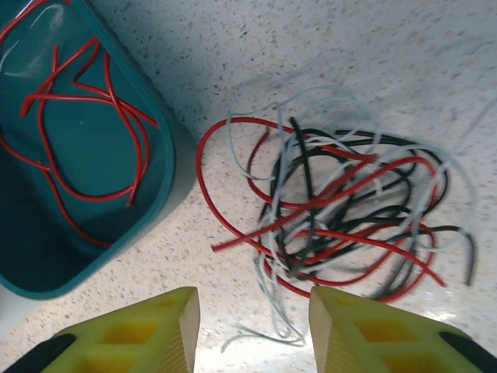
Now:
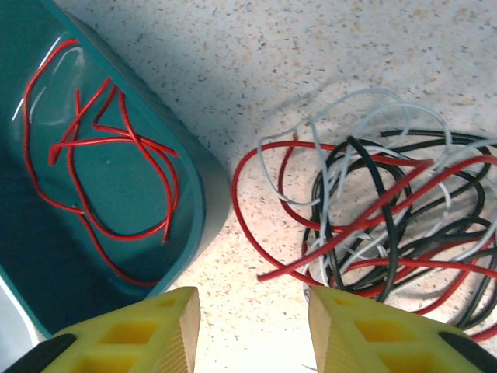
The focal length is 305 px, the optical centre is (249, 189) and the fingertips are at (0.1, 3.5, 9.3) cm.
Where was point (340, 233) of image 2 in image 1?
[293, 211]
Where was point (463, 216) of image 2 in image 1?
[391, 204]
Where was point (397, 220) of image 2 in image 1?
[341, 204]
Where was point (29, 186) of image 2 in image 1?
out of view
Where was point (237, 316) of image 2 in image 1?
[191, 281]
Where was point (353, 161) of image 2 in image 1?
[309, 149]
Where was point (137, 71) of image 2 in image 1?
[120, 38]
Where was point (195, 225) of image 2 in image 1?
[161, 193]
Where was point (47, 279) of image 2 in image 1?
[6, 228]
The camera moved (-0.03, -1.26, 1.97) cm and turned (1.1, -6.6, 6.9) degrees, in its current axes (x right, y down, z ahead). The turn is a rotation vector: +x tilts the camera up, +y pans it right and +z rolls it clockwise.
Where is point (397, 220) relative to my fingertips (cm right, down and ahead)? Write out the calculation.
In image 1: (341, 204)
Lens distortion: small
Corrected for the turn = (341, 204) rotated by (-1.1, 6.6, -6.9) degrees = (382, 197)
Parallax in y = 197 − 220 = -23 px
Pixels from centre = 197 − 189 = 8 px
Depth = (focal length × move down − pixels from centre × move ahead) / parallax = (305 × (-1.26) − 8 × 1.97) / (-23) = (-384.3 − 15.76) / (-23) = -400.06 / (-23) = 17.4 cm
Right of the camera = (x − centre x) × depth / focal length = (397 − 249) × 17.4 / 305 = 8.4 cm
Down from the camera = (y − centre y) × depth / focal length = (220 − 189) × 17.4 / 305 = 1.8 cm
From the fingertips = (right, down, depth) − fingertips = (8.4, 1.8, 17.4) − (0.1, 3.5, 9.3) = (8.3, -1.7, 8.1) cm
Between the fingers? no
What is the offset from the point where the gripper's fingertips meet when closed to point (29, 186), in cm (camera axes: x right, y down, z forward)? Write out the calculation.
In image 1: out of view, so can't triangulate
Depth ≈ 27.0 cm
Right of the camera ≈ -19.7 cm
Down from the camera ≈ -0.3 cm
From the fingertips = (right, down, depth) − fingertips = (-19.7, -0.3, 27.0) − (0.1, 3.5, 9.3) = (-19.8, -3.8, 17.7) cm
Between the fingers? no
